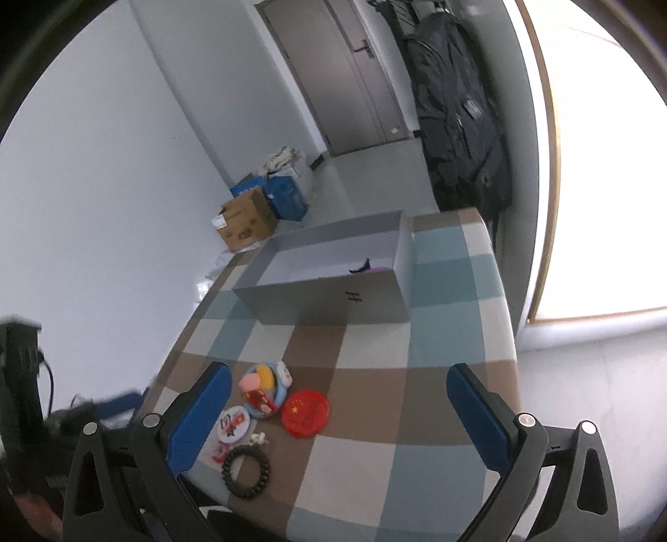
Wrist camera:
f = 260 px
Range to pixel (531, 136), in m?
Close to 0.221 m.
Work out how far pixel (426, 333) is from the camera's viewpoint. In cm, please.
About 20.8 cm from the camera.
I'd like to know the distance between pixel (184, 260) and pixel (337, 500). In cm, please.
It's about 122.4 cm.
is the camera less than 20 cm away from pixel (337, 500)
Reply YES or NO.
YES
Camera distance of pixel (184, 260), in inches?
I'd say 41.8 in.
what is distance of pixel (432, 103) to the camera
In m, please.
Approximately 0.324 m.
